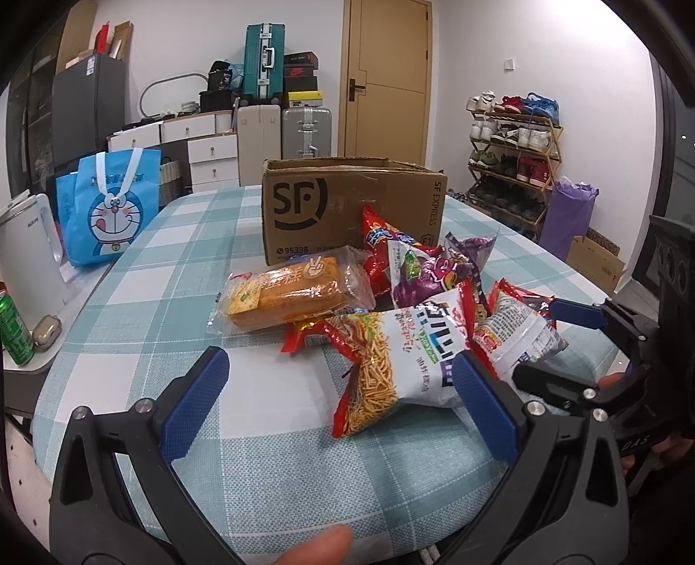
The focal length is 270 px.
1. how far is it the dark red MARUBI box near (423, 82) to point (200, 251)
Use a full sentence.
I don't see a dark red MARUBI box.
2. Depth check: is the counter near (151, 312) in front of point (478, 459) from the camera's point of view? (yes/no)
No
